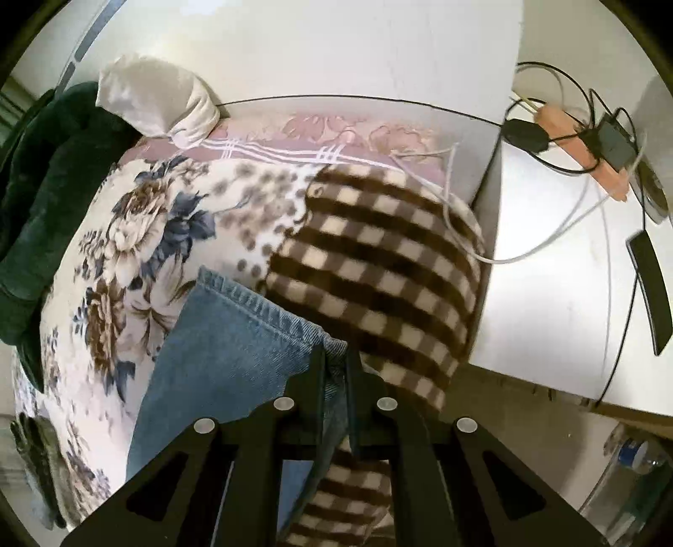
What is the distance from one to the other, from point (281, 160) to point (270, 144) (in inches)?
2.15

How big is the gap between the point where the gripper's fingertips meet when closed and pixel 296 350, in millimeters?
31

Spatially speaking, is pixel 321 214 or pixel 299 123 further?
pixel 299 123

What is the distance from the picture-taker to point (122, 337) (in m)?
0.25

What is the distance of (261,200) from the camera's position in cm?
23.3

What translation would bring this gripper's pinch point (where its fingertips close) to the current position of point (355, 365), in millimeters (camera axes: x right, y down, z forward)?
(7, -3, -23)

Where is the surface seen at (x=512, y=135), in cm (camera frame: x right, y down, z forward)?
(19.3, -16.3, 19.5)

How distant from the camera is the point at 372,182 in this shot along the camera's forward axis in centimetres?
19.9

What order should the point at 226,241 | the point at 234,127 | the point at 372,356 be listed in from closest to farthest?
the point at 372,356 < the point at 226,241 < the point at 234,127

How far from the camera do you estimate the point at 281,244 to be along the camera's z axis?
0.691ft

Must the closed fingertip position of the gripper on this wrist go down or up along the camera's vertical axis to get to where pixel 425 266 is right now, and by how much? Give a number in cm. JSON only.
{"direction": "up", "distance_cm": 5.1}

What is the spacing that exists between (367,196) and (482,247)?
0.370 feet

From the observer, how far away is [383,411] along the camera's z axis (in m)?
0.07

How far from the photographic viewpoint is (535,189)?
0.622ft

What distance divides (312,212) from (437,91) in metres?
0.20

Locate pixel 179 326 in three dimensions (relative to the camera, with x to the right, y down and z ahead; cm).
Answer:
(-13.0, 3.4, 18.7)

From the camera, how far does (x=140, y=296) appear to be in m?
0.25

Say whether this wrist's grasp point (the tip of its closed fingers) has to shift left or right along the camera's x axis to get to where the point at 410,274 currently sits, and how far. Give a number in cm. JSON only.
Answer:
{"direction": "right", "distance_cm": 5.3}

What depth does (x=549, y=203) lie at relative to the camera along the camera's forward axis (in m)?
0.18

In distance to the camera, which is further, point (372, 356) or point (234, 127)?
point (234, 127)

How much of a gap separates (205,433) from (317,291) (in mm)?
138

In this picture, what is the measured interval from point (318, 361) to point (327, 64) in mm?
318

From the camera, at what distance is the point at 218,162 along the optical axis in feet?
0.92

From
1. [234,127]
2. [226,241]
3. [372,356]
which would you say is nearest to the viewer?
[372,356]

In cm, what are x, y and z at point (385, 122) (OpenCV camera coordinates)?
(6.1, -19.7, 26.4)
